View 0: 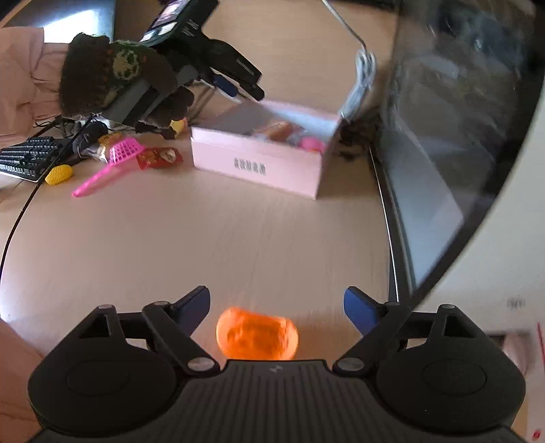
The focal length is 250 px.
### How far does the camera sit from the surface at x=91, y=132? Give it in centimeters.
Depth: 36.9 cm.

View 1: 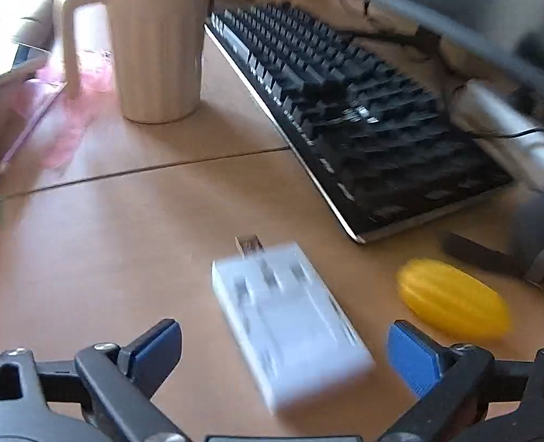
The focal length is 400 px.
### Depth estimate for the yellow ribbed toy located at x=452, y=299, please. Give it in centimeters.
Roughly 19.7 cm.

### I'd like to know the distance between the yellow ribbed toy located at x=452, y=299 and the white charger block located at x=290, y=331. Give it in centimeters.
Roughly 9.3 cm in a straight line.

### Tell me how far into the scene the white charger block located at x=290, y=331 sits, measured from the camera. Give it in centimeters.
Looks like 17.5 cm.

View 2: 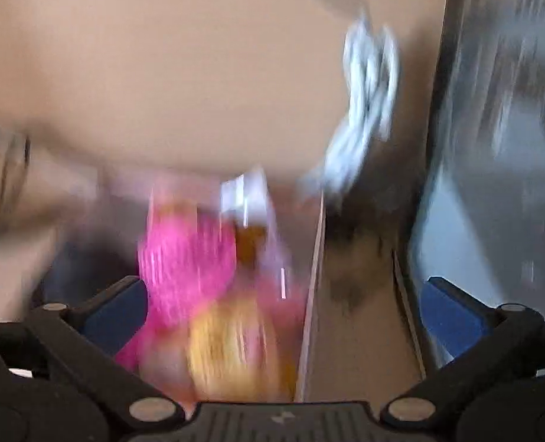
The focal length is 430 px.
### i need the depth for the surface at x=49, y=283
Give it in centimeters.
The depth is 25.7 cm.

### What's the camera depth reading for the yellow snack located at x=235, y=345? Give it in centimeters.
It's roughly 23.6 cm from the lens.

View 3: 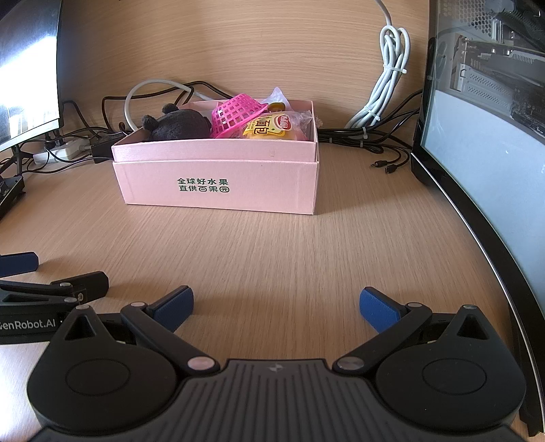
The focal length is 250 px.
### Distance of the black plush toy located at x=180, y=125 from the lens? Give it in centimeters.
About 23.9 cm.

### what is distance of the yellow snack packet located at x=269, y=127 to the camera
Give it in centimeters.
Maybe 21.7 cm.

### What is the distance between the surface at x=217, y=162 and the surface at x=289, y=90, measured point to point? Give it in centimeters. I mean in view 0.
Roughly 25.1 cm in a straight line.

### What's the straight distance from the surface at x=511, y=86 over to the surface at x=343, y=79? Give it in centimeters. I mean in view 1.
Looks like 22.7 cm.

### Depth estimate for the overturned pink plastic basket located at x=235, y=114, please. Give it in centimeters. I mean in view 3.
It's about 25.7 cm away.

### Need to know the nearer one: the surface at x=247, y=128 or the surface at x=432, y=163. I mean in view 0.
The closer one is the surface at x=432, y=163.

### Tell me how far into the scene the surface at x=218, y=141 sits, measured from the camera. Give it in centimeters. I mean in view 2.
It's 36.8 cm away.

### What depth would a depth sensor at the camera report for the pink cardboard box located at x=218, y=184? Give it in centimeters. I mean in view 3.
Around 20.7 cm.

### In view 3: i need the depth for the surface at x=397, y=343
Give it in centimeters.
Looks like 6.0 cm.

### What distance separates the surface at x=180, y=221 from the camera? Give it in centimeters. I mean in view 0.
About 29.6 cm.

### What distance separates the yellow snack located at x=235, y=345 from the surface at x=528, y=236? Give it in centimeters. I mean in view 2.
They're about 16.6 cm apart.

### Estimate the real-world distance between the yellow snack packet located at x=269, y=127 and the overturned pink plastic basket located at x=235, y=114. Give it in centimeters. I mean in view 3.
That's roughly 6.5 cm.

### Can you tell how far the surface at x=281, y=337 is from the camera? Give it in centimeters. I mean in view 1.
17.2 cm.

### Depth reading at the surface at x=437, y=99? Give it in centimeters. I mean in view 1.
I'd estimate 32.1 cm.

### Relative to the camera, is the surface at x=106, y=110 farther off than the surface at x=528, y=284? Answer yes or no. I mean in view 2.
Yes.

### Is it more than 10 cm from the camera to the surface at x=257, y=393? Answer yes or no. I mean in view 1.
Yes.

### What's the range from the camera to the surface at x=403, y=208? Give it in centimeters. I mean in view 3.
The camera is 23.0 cm from the surface at x=403, y=208.

